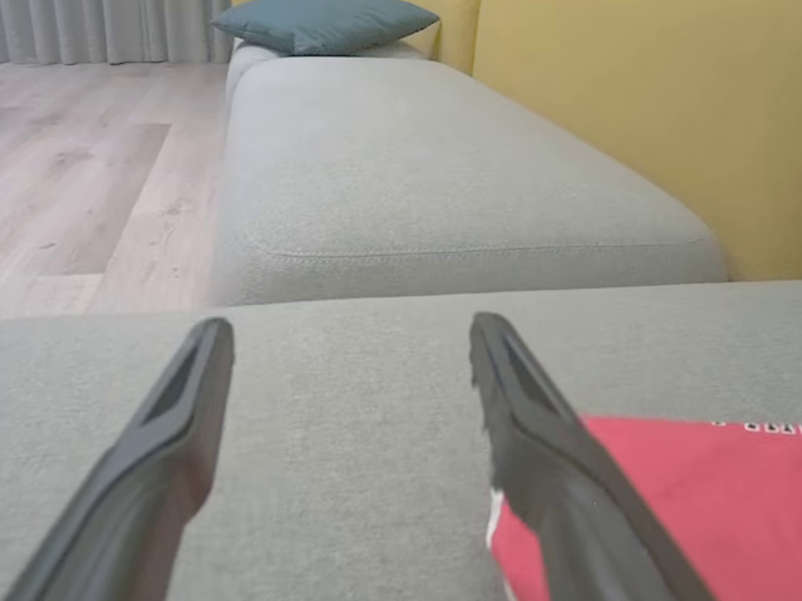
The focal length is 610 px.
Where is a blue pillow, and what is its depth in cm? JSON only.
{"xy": [333, 20], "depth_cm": 160.6}
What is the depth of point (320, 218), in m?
0.64
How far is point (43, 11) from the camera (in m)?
3.29
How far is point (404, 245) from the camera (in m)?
0.61
